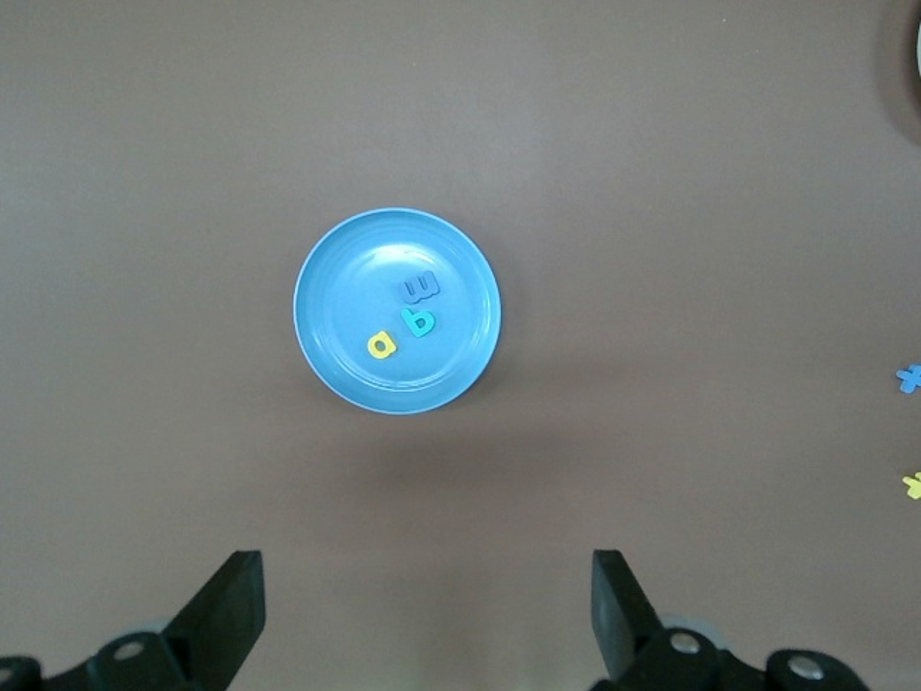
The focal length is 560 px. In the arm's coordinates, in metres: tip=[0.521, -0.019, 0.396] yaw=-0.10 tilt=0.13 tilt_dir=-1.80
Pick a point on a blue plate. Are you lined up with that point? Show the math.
Blue plate: pixel (397, 310)
Going straight down, the gripper lands at: (460, 328)
Gap right in the image ~ -0.061 m
Gap up in the image ~ 0.019 m
Image right, in the arm's axes = (cos(yaw), sin(yaw)) = (cos(-0.10), sin(-0.10)) = (0.995, -0.100)
Image up, in the arm's axes = (-sin(yaw), cos(yaw)) = (0.100, 0.995)
Move = gap right * image right + gap up * image up = -0.061 * (0.995, -0.100) + 0.019 * (0.100, 0.995) = (-0.059, 0.025) m
Target = tip + move = (0.521, -0.019) + (-0.059, 0.025) = (0.462, 0.006) m
Length of the move = sqrt((-0.059)**2 + 0.025**2) = 0.064 m
Lined up (within 0.02 m)? 0.064 >= 0.02, so no
